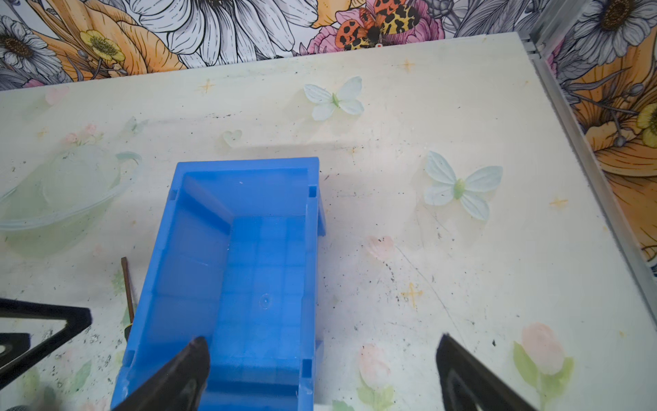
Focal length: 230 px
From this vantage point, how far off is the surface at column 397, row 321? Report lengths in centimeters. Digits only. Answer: 26.7
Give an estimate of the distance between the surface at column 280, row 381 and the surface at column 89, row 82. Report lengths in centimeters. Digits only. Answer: 64.7
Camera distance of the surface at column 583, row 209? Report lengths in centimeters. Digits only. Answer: 29.2
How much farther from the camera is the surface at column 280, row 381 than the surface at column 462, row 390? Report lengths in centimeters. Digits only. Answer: 18.4
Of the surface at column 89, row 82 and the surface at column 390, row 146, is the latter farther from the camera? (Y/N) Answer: N
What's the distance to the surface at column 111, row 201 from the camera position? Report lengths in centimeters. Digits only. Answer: 36.6
